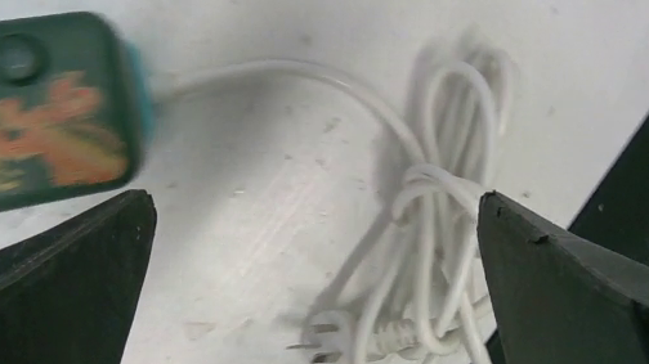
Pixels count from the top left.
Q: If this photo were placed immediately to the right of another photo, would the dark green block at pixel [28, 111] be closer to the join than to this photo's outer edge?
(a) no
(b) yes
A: b
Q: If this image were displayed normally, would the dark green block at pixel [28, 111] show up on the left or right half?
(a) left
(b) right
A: a
